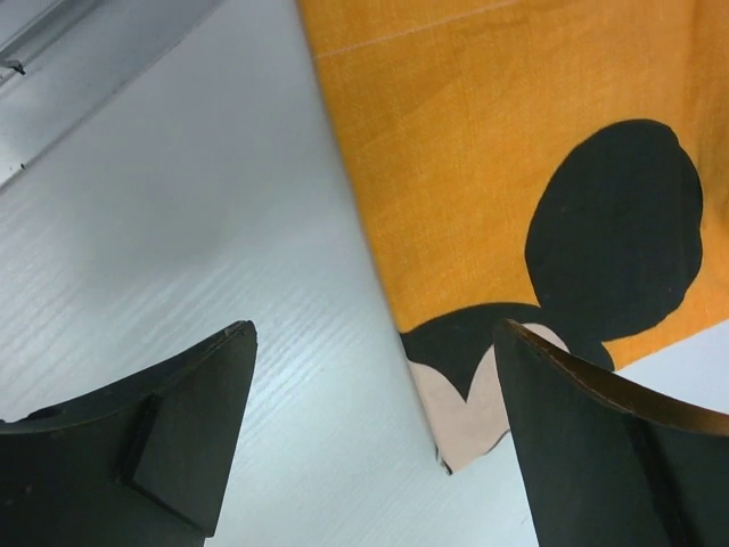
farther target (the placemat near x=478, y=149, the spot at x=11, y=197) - the placemat near x=478, y=149
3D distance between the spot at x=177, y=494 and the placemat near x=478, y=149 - 17.7 cm
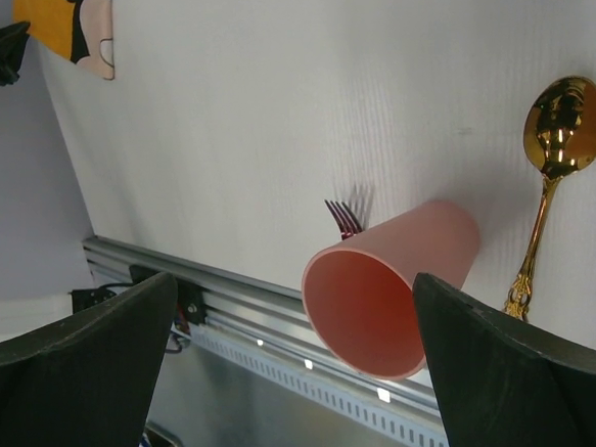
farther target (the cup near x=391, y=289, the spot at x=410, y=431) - the spot at x=410, y=431
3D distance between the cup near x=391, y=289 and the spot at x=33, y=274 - 77.8 cm
